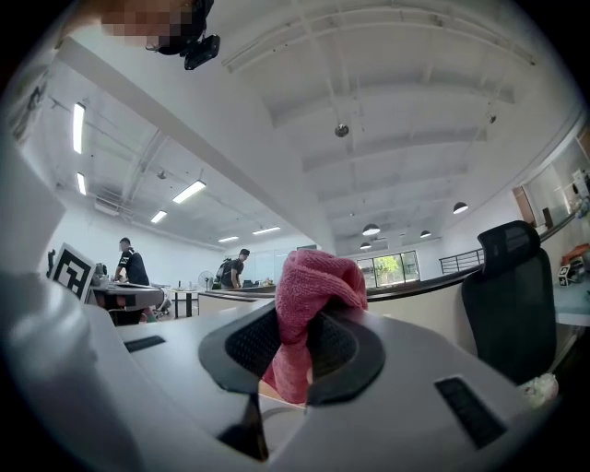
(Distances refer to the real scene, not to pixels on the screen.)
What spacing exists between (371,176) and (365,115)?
5.711 ft

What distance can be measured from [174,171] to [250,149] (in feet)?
9.18

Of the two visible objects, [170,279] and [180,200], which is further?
[170,279]

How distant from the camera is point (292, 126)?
2.22 meters

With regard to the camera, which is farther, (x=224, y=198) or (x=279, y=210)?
(x=224, y=198)

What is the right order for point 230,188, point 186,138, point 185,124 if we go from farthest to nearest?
point 230,188 → point 186,138 → point 185,124

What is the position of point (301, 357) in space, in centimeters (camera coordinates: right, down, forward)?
(0.4, 9.5, 8.5)

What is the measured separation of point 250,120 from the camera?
1.48m

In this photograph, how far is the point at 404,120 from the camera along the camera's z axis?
1908 millimetres

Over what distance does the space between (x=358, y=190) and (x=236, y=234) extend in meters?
5.22

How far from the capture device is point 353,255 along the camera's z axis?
19.231 feet

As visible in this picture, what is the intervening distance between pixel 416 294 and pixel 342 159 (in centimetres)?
319.4

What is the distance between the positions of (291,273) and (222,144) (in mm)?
1452

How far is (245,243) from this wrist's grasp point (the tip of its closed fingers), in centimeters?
653.3

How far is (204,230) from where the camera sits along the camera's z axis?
5613 millimetres

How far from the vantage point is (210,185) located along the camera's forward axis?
3.33 metres

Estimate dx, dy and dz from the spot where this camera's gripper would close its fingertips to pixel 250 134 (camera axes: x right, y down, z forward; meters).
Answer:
(-0.565, -1.256, 1.362)

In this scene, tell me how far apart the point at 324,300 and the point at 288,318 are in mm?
26

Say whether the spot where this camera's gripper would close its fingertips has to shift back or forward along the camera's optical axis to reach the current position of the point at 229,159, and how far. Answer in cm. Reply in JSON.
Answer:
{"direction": "forward", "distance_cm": 103.5}

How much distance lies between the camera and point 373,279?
526.5cm

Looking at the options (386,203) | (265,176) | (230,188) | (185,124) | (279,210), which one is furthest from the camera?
(386,203)

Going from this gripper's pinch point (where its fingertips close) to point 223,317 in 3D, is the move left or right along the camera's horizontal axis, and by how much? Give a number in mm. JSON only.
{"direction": "left", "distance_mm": 35}

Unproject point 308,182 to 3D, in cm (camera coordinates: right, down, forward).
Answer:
(30.8, -131.1, 355.6)

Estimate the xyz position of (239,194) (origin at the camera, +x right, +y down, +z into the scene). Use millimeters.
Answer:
(-1665, -1090, 3797)

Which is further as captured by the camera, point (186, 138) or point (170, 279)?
point (170, 279)

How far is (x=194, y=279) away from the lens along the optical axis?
465.2 cm

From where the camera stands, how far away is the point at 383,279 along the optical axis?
16.860ft
